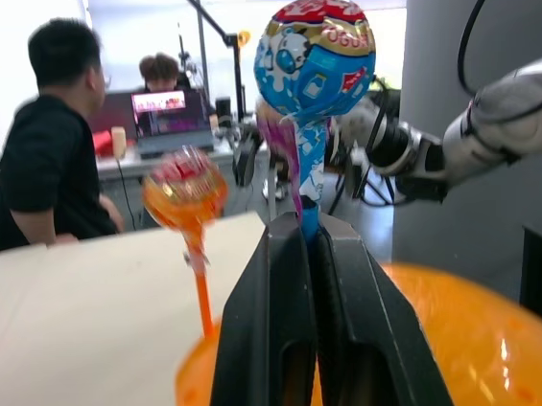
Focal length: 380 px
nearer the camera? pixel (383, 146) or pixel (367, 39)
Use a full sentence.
Of pixel (383, 146) and pixel (367, 39), the one in front from the camera's view is pixel (367, 39).
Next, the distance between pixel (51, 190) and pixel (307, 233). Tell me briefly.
Going straight from pixel (51, 190) to pixel (307, 233) covers 93.3 cm.
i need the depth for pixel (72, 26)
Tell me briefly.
The photo places pixel (72, 26) at a depth of 94.1 cm.
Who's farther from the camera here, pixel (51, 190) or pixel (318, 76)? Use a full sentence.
Depth comparison of pixel (51, 190) and pixel (318, 76): the farther is pixel (51, 190).
